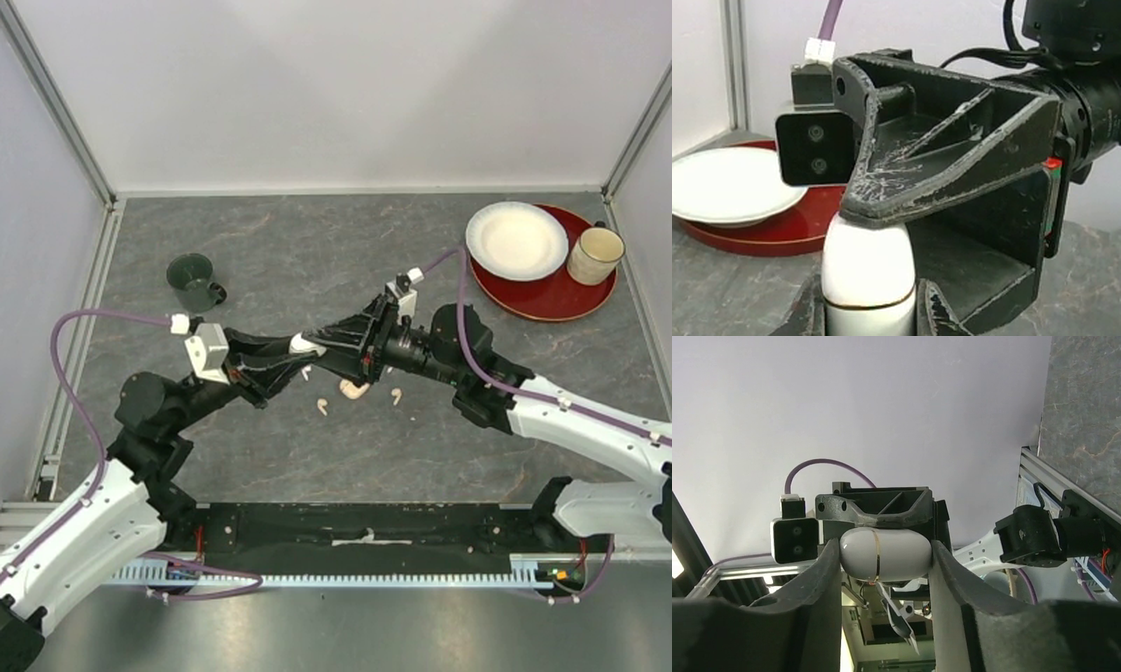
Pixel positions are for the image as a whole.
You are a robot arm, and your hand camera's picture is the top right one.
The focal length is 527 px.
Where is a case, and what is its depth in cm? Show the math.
Location: (868, 293)
Opposite edges: (825, 304), (913, 304)
Apparent size = 913 − 825 = 88 px
Physical size ≈ 2.1 cm
Distance = focal length × physical size / apparent size = 527 × 2.1 / 88 = 12.6 cm
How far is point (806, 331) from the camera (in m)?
0.106
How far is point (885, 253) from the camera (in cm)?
12.3
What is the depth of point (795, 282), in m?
0.617
